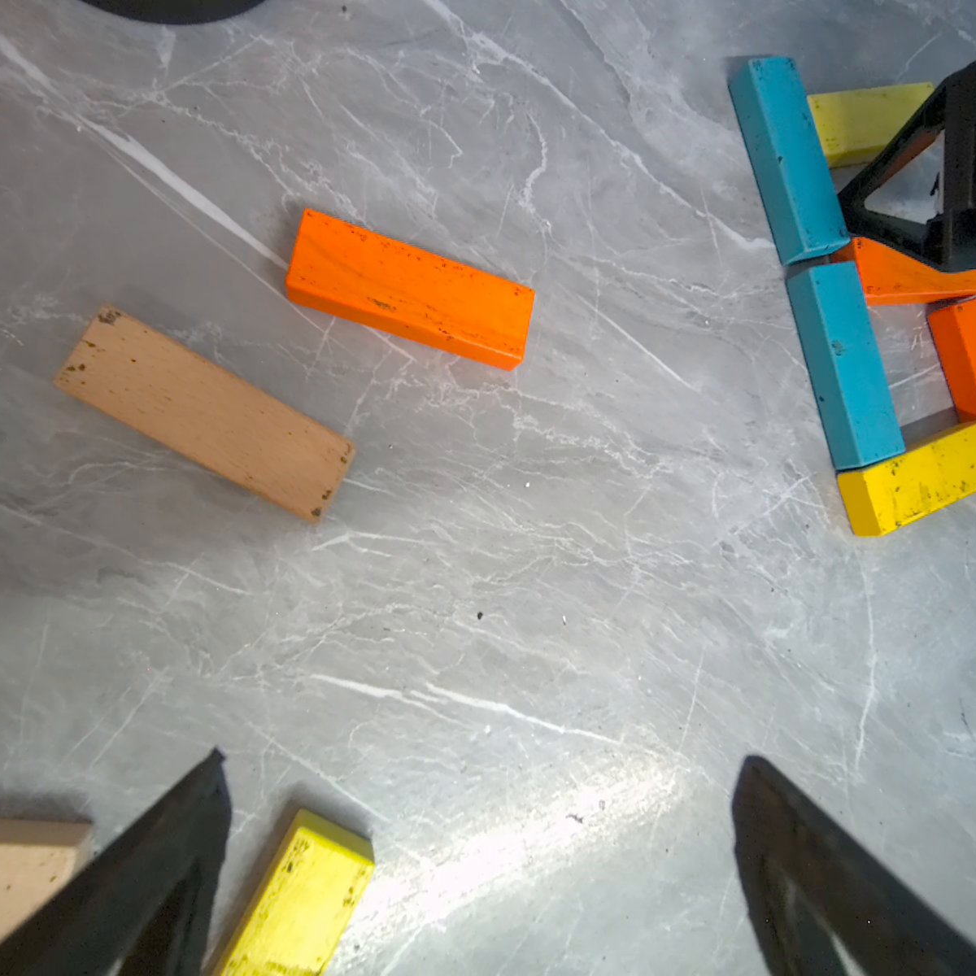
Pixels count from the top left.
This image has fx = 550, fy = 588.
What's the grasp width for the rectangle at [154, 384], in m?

0.029 m

